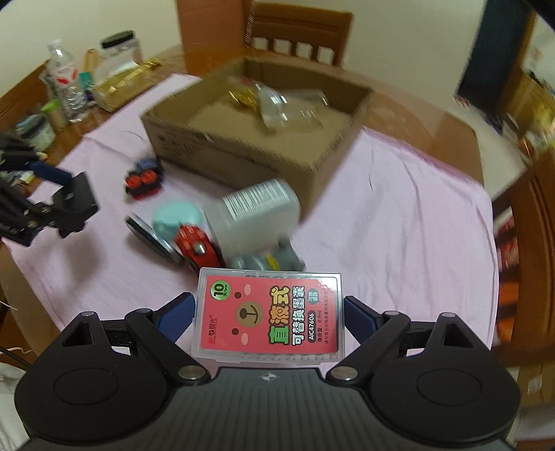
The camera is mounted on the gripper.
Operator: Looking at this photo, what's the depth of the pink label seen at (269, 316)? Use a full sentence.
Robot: As far as I can tell, the pink label seen at (269, 316) is 0.128 meters from the camera.
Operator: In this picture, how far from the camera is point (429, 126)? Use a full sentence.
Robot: From the viewpoint of this photo, point (429, 126) is 0.418 meters away.
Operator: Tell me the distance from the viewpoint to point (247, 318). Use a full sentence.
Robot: The distance from the camera to point (247, 318) is 0.128 meters.
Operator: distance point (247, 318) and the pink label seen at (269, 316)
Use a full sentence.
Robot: The actual distance between point (247, 318) and the pink label seen at (269, 316) is close to 0.011 meters.
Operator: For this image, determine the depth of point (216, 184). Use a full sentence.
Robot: Measured from the camera, point (216, 184) is 0.319 meters away.
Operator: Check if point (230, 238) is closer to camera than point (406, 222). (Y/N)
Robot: Y
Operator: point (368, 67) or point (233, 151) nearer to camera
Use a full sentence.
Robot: Between point (233, 151) and point (368, 67), the nearer to the camera turns out to be point (233, 151).
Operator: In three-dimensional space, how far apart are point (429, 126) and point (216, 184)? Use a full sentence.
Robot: The real-world distance between point (429, 126) and point (216, 184) is approximately 0.440 meters.
